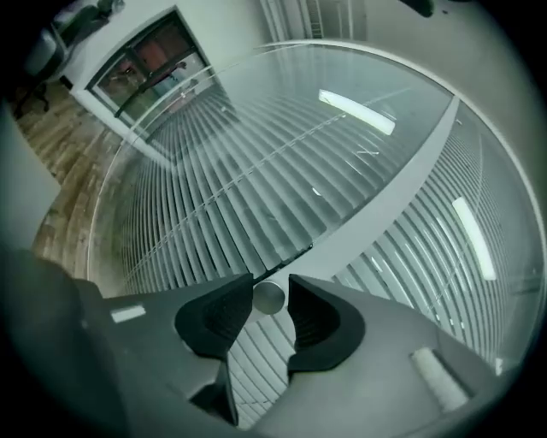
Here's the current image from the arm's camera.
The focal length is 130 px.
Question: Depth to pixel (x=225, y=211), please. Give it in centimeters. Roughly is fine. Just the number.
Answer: 19

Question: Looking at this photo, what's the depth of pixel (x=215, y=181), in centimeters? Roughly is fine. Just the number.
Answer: 22

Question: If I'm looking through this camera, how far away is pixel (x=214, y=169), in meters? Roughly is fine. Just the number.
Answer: 0.24

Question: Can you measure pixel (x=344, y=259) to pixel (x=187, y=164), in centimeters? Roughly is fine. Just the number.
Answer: 37

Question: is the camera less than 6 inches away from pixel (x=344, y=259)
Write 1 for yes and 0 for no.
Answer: 1

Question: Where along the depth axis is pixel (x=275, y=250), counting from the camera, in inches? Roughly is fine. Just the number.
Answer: 6

